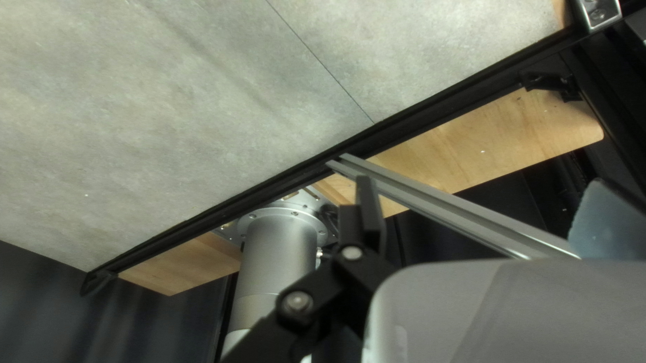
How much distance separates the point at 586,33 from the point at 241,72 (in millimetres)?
262

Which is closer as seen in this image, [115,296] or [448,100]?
[448,100]

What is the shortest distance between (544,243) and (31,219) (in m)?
0.63

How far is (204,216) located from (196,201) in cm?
2.6

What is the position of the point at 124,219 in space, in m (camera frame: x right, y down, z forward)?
(-0.278, 0.050, 0.513)

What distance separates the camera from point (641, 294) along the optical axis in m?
0.07

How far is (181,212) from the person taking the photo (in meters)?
0.49

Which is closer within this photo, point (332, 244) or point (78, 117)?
point (332, 244)

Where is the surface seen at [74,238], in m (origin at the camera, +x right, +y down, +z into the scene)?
(-0.382, 0.083, 0.561)

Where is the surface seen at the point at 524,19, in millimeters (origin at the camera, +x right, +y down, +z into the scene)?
(149, -120, 264)

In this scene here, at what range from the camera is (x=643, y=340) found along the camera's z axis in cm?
6.3

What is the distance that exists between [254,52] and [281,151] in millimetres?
117

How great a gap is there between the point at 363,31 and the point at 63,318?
29.78 inches

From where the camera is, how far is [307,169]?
0.39 metres

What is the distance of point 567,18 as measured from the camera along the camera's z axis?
0.26 meters

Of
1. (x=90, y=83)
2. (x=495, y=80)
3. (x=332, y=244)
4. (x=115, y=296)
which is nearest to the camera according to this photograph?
(x=332, y=244)

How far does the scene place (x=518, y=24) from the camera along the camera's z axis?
267 millimetres

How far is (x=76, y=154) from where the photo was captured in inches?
16.14

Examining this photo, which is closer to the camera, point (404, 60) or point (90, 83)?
point (404, 60)

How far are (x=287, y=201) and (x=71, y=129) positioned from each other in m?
0.25

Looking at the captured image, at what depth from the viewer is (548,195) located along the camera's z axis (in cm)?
51.6

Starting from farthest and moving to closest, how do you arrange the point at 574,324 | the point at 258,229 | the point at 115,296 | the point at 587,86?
the point at 115,296 > the point at 258,229 > the point at 587,86 > the point at 574,324

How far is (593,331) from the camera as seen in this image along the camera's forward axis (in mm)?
66
